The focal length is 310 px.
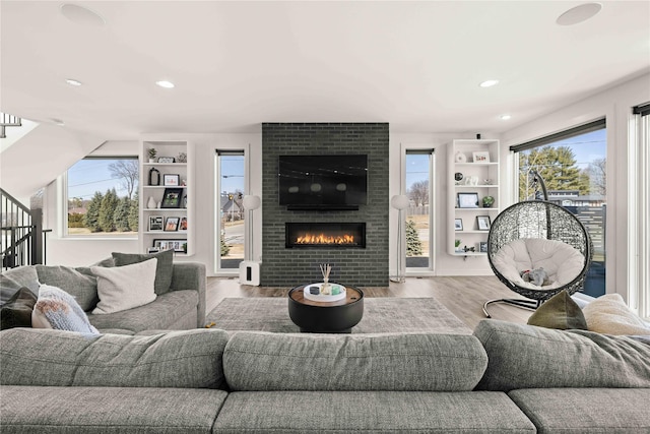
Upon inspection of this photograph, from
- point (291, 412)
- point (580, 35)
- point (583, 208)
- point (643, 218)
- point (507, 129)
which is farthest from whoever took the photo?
point (507, 129)

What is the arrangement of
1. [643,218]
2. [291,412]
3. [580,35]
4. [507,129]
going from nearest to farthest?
[291,412], [580,35], [643,218], [507,129]

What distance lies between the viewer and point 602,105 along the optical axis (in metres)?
3.39

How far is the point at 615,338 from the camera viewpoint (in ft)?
3.22

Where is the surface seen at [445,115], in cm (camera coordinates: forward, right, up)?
(429, 169, 142)

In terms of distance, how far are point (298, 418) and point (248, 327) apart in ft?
8.09

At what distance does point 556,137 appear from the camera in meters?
4.25

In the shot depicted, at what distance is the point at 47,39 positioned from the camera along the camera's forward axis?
2.30m

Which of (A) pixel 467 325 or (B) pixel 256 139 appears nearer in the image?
(A) pixel 467 325

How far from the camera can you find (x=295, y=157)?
464 centimetres

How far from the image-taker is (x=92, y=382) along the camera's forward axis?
0.87 metres

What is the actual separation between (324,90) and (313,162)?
4.72 ft

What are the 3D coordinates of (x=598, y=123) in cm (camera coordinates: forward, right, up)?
(357, 319, 109)

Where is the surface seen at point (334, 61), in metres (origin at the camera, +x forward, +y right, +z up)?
(2.63, 0.08, 1.33)

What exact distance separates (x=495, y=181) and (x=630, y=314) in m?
4.54

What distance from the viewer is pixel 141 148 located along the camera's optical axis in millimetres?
5121

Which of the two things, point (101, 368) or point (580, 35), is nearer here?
point (101, 368)

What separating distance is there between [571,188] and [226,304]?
4.77 m

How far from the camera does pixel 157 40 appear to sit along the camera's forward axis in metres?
2.31

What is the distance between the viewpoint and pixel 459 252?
5.25 m

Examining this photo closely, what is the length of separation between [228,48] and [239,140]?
2.98 meters

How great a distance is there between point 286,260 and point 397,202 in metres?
1.98

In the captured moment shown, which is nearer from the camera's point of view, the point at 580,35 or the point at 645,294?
the point at 580,35
